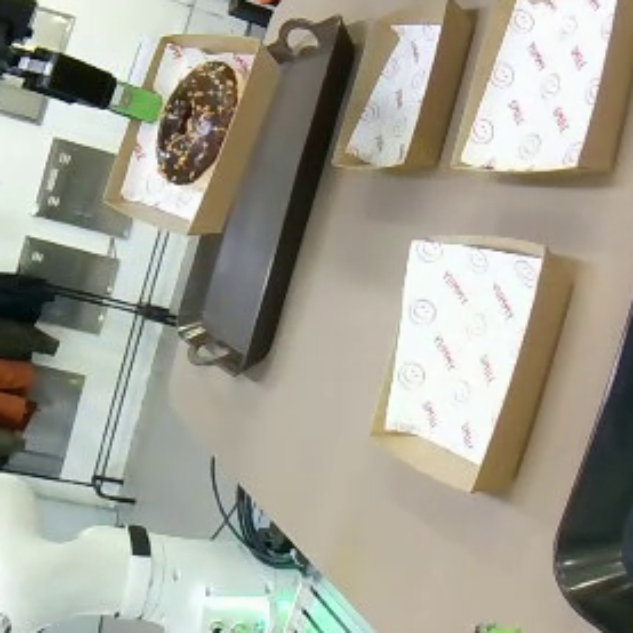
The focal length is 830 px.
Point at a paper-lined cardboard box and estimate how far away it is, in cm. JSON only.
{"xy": [540, 286], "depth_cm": 43.7}
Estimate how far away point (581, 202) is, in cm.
44.2
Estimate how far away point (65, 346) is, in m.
4.304
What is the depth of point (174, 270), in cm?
437.6
